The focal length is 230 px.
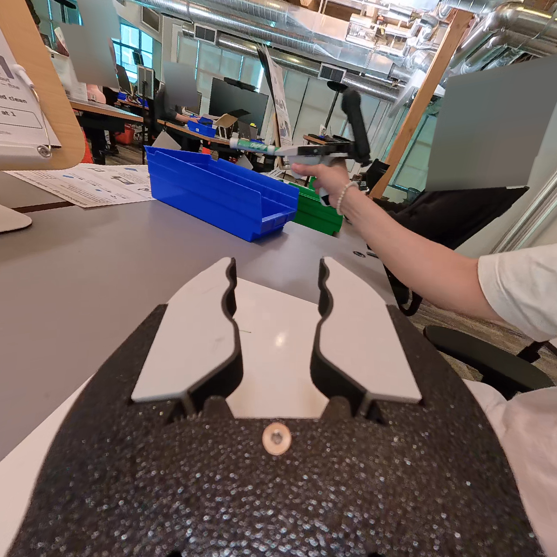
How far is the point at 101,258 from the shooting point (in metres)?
0.297

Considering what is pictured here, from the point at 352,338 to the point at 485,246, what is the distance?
4.427 metres

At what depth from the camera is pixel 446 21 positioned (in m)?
3.109

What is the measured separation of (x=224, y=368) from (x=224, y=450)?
0.074 feet

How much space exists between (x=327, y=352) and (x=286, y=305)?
0.252 m

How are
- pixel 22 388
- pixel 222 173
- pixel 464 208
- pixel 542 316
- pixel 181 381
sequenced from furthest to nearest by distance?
pixel 464 208
pixel 222 173
pixel 542 316
pixel 22 388
pixel 181 381

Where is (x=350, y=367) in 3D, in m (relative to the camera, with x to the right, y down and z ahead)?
(0.021, 0.026, 0.068)

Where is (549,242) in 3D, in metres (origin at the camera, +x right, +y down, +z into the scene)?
(3.135, -0.418, 2.705)

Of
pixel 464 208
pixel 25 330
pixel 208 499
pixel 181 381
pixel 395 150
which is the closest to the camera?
pixel 208 499

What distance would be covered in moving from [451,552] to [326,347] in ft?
0.146

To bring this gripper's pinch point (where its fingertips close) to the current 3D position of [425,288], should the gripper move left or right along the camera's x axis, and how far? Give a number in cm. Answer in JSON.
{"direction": "right", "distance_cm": 26.1}

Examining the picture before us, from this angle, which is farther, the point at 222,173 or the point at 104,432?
the point at 222,173

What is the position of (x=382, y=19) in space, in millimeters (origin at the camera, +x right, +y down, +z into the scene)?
(1723, -4294, 3871)

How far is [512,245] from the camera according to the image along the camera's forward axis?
3.016 m

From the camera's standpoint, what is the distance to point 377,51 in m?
4.284

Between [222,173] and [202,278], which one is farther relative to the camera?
[222,173]

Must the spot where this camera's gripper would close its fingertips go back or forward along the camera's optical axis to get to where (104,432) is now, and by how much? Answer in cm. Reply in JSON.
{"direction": "back", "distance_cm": 9.0}

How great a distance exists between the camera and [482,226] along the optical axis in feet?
2.928

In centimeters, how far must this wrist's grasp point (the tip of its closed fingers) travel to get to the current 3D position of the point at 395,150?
409.5

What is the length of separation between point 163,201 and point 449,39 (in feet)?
13.893

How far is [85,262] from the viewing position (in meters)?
0.282

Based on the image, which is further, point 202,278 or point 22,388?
point 22,388

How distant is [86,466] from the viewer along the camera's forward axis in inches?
1.89

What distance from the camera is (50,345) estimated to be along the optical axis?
18.6 cm

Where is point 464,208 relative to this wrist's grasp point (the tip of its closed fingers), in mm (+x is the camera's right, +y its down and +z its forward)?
(686, -248, 716)

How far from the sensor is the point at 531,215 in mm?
2886

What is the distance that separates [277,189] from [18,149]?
1.528ft
